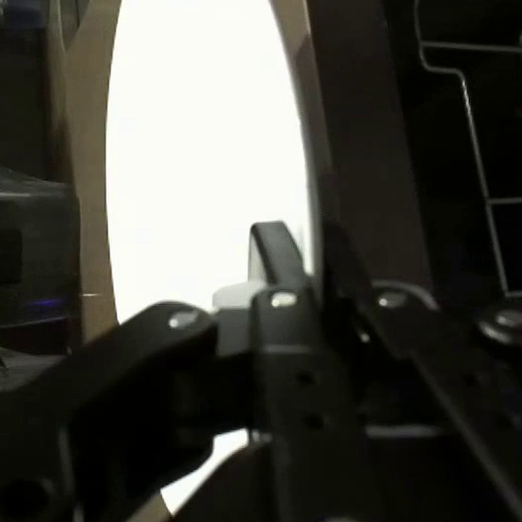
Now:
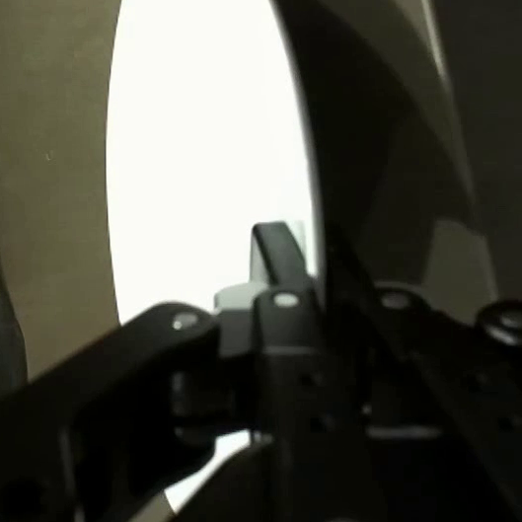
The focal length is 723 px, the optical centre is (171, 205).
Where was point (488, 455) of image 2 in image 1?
on the gripper
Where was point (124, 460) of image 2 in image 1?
on the gripper
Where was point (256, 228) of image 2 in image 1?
moved
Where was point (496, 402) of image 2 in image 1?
on the gripper
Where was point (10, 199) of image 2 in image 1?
[98, 279]
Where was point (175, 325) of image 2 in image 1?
on the gripper
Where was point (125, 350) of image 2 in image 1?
on the gripper
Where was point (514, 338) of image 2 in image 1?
on the gripper
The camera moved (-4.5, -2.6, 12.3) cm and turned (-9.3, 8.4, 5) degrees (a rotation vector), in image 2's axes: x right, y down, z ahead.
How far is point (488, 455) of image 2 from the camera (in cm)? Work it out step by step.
In image 1: it moves with the camera, so can't triangulate
Depth: about 8.3 cm
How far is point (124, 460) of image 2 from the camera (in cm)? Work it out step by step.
In image 1: it moves with the camera, so can't triangulate
Depth: about 11.4 cm
